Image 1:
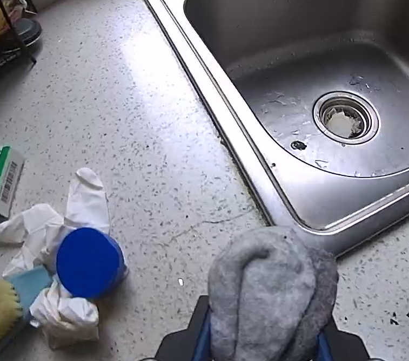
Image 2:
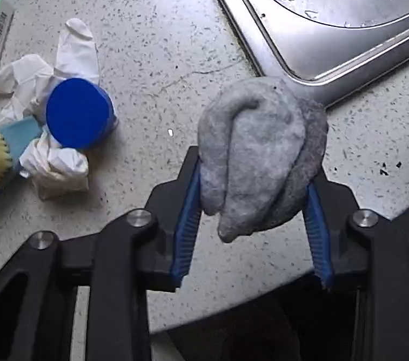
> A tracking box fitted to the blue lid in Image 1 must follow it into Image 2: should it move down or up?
Up.
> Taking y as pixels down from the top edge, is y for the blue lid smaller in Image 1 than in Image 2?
No.
